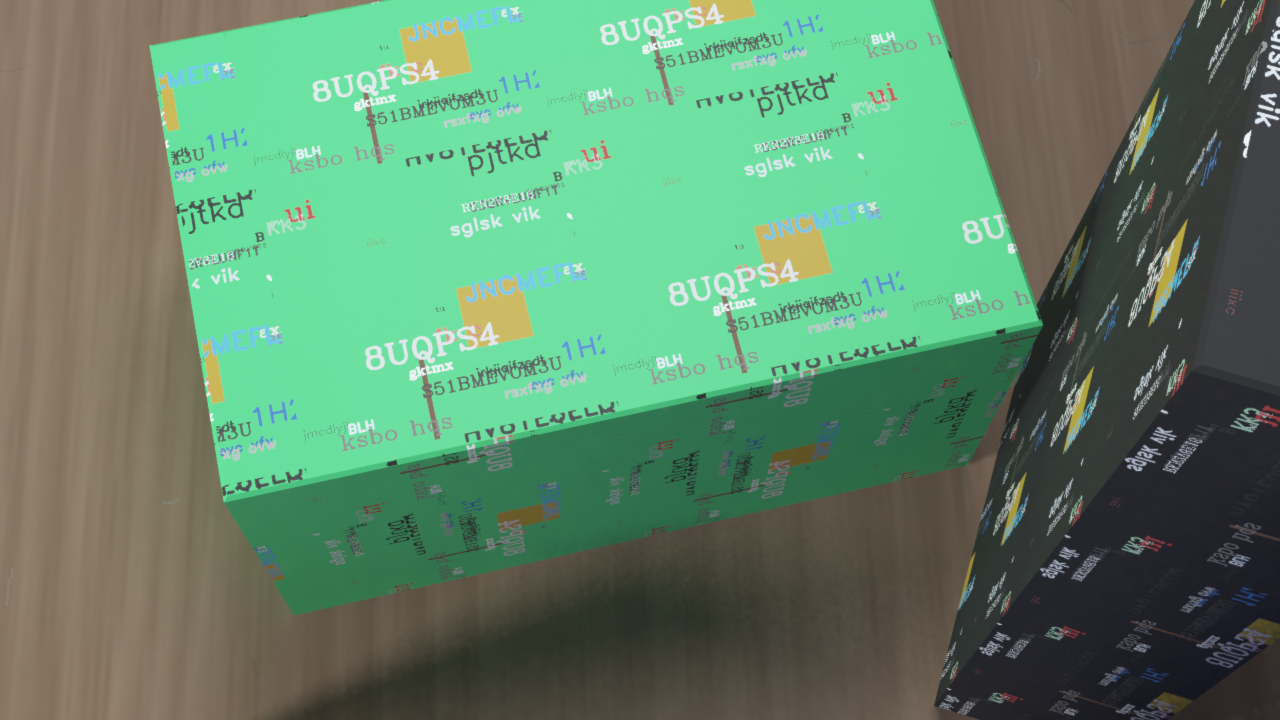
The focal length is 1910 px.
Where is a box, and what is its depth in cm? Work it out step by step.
Location: (578, 272)
Edges: (197, 335), (994, 182)
Span in the image = √((994 − 197)² + (335 − 182)²) = 812 px
True span ≈ 15.2 cm
Depth = focal length × true span / span in the image = 1910 × 15.2 / 812 = 35.8 cm
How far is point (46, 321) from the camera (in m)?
0.439
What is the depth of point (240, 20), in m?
0.469
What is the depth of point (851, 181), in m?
0.363
